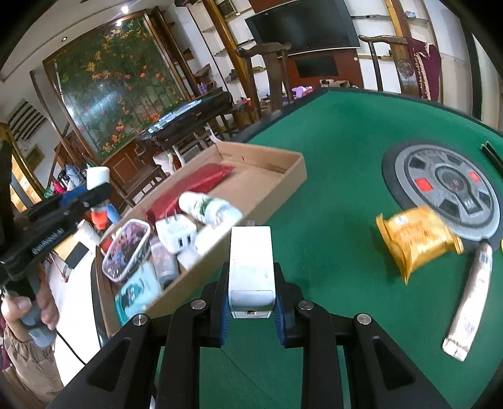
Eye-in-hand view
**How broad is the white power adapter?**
Around 0.023m

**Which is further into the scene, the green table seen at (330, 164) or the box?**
The green table

